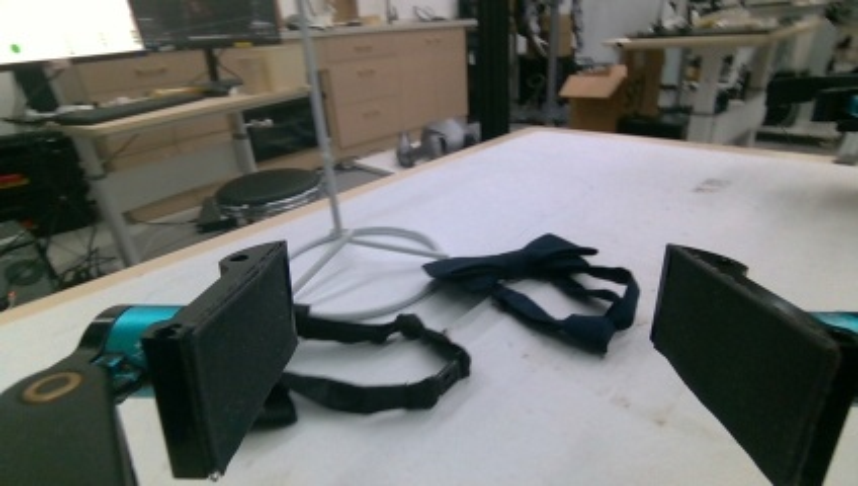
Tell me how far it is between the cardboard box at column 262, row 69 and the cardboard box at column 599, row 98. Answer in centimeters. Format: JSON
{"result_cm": 151.4}

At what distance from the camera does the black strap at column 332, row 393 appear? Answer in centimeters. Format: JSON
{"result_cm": 21.0}

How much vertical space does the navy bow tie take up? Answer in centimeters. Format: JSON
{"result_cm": 2.5}

